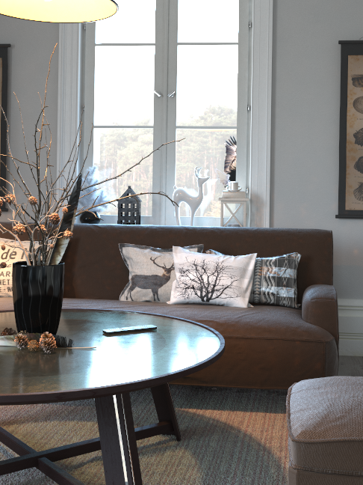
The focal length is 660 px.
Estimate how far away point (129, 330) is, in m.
2.507
